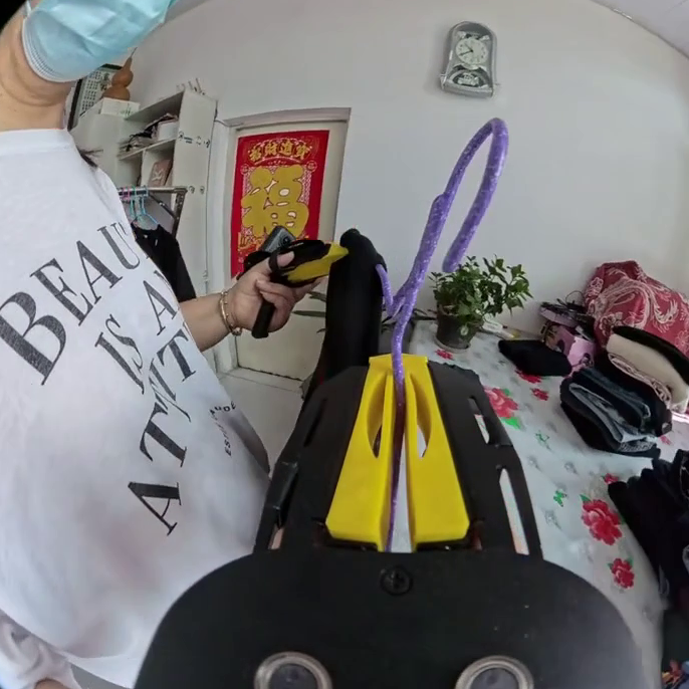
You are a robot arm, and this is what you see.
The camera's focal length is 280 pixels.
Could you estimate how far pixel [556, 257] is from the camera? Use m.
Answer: It's about 1.34 metres away.
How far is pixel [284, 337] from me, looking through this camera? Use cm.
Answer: Pixel [284, 337] sits about 233 centimetres away.
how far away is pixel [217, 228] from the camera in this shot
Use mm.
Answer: The depth is 2002 millimetres.
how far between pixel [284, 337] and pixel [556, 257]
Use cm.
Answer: Just about 208 centimetres.
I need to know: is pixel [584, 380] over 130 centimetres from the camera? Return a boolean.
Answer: False
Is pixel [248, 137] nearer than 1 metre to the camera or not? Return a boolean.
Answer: False
